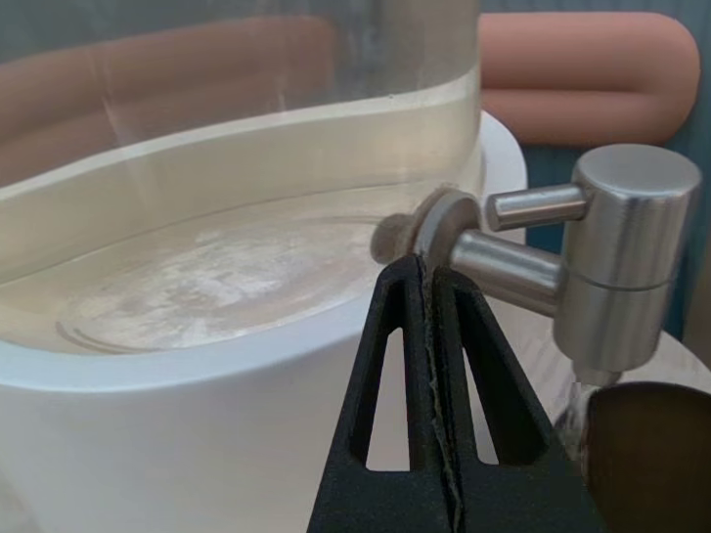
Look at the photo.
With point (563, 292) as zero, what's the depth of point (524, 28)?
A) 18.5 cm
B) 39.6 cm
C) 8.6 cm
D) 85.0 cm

D

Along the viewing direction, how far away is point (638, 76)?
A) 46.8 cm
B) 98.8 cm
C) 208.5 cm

B

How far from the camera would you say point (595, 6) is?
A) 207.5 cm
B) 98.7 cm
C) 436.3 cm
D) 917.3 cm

B

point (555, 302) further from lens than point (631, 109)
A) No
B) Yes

A

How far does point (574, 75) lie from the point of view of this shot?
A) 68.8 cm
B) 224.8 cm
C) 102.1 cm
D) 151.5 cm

C

